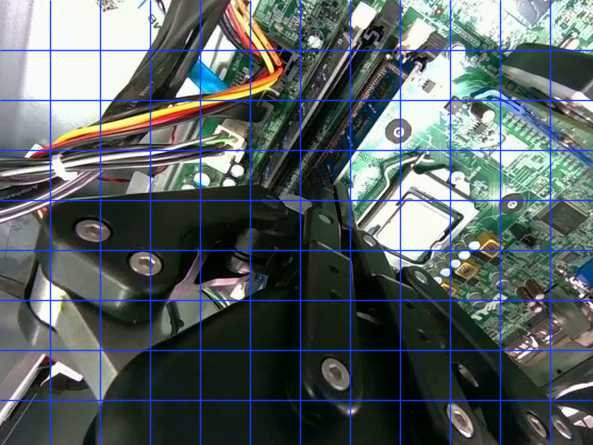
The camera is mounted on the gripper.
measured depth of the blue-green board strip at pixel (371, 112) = 16.1 centimeters
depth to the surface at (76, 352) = 7.2 centimeters
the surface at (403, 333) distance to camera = 8.4 centimeters
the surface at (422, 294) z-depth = 11.6 centimeters
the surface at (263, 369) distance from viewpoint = 6.8 centimeters
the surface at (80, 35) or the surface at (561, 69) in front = the surface at (561, 69)
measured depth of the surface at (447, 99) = 16.2 centimeters
